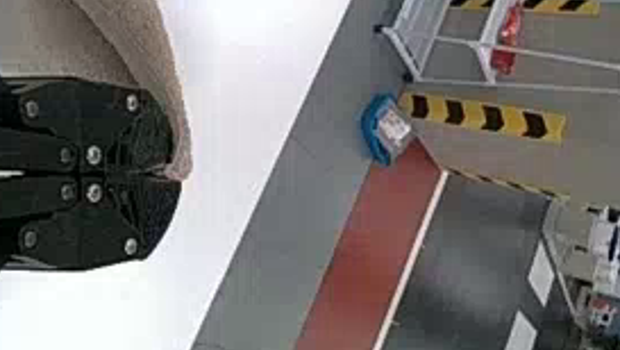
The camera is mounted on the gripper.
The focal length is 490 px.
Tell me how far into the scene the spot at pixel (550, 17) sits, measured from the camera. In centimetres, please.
Around 226.8 centimetres.
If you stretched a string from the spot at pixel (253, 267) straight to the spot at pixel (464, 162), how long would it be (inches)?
They're about 58.1 inches apart.
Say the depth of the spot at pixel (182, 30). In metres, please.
Its depth is about 0.499 metres.
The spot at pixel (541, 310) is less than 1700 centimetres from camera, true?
yes
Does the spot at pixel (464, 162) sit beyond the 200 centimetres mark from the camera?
yes
